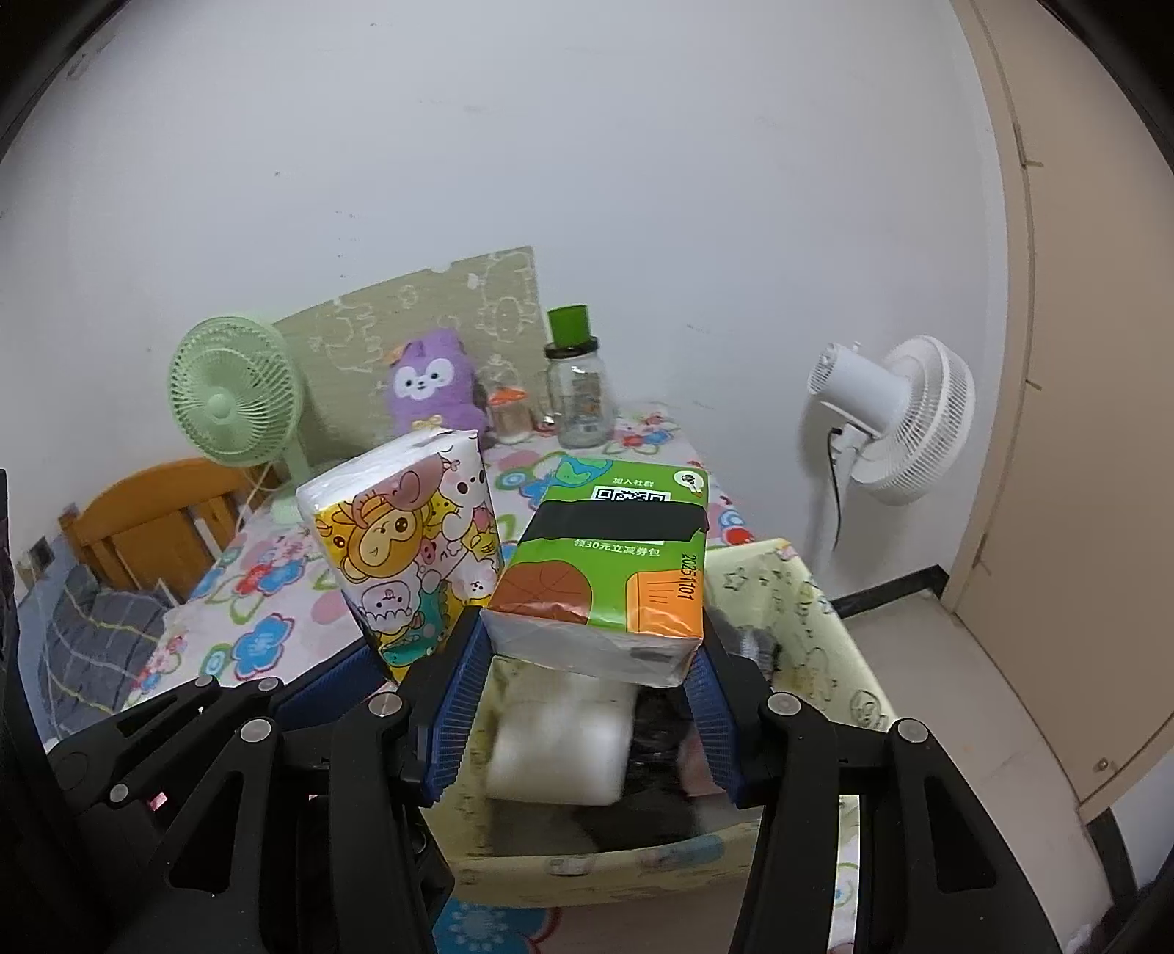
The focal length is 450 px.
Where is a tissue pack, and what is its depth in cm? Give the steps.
Location: (601, 588)
Opposite edges: (511, 560), (702, 580)
Span in pixels = sqrt((702 - 511)^2 + (580 - 560)^2) = 192 px
Physical span: about 4.9 cm
Depth = focal length * physical span / span in pixels = 450 * 4.9 / 192 = 11.5 cm
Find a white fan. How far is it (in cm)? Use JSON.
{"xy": [907, 409], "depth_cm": 54.6}
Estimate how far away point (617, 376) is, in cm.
71.1
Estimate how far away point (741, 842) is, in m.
0.110
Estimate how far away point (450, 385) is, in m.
0.598
